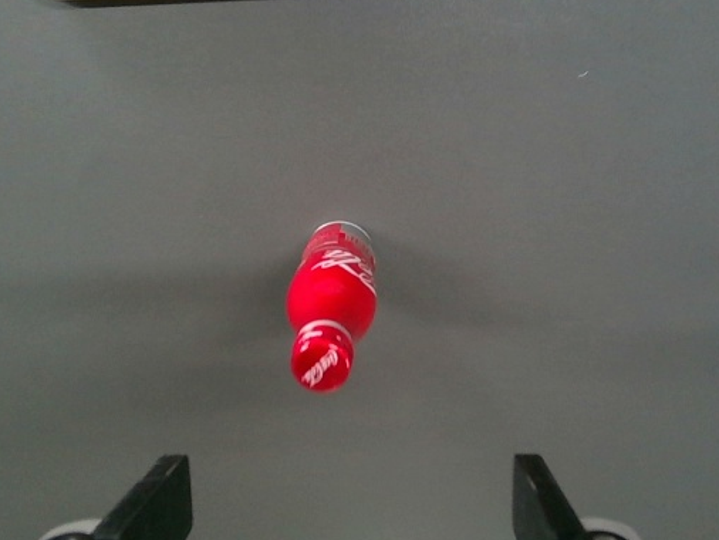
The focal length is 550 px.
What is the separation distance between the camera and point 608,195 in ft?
1.349

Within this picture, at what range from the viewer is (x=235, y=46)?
1.248 feet

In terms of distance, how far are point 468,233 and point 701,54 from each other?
0.680 feet

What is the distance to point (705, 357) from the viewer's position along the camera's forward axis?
45.3 centimetres

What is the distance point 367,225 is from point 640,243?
216 millimetres

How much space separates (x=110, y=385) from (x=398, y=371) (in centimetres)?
24.1

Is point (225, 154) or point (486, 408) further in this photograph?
point (486, 408)

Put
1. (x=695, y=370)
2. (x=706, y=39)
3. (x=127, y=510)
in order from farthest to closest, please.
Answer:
(x=695, y=370) > (x=706, y=39) > (x=127, y=510)

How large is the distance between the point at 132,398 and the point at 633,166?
1.453 ft

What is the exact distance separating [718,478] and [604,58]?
15.58 inches

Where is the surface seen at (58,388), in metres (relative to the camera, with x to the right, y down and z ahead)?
(-0.251, 0.100, 0.464)

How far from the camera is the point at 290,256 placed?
1.401 ft

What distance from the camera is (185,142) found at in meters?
0.401

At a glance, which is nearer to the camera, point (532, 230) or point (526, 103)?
point (526, 103)

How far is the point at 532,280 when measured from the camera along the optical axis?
0.433m

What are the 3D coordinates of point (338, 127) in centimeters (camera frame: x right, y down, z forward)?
(-1.5, -10.3, 39.7)

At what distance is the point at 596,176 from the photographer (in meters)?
0.407

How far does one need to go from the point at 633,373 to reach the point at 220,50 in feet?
1.361

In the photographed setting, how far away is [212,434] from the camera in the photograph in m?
0.476

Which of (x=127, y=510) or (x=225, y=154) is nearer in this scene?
(x=127, y=510)

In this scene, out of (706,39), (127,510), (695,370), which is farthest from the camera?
(695,370)

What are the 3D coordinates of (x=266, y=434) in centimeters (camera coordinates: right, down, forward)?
(-8.0, 14.3, 47.6)

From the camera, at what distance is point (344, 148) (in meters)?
0.401
